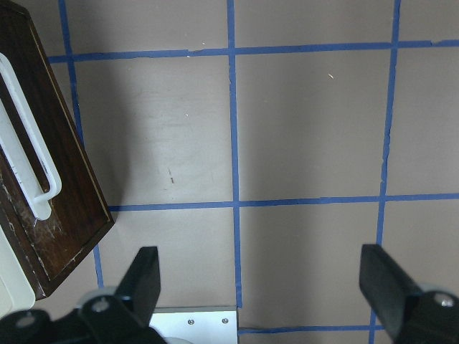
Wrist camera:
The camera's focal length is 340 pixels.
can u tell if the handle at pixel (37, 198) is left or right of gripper left
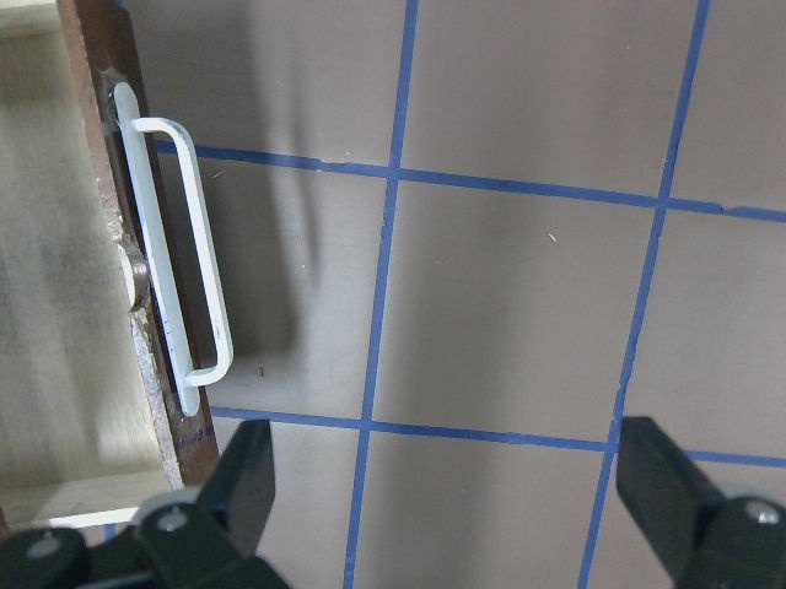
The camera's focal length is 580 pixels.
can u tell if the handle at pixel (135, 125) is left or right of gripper left
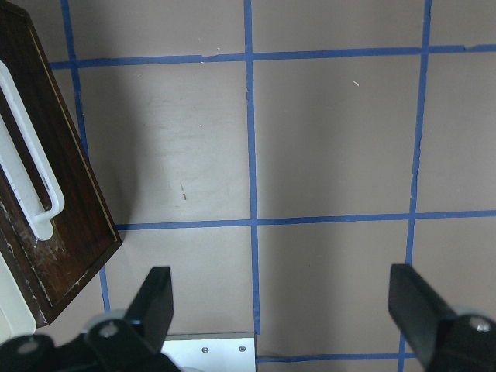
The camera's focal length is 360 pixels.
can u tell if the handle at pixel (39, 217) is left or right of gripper left
